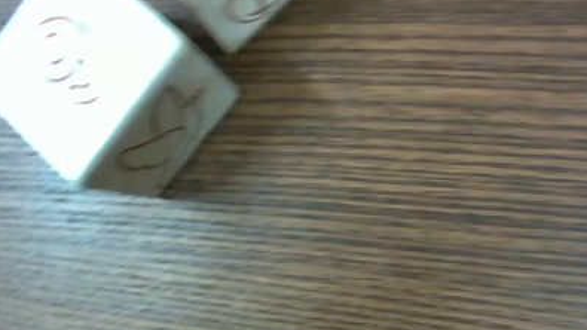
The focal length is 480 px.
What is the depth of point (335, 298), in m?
0.102
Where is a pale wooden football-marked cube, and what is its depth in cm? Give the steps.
Location: (95, 78)
Edge pixels: (40, 153), (159, 15)
Size in pixels = sqrt((159 - 40)^2 + (153 - 15)^2) = 182 px
True size ≈ 3.1 cm
Depth = focal length * true size / size in pixels = 480 * 3.1 / 182 = 8.2 cm
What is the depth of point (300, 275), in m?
0.104
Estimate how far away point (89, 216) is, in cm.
11.6
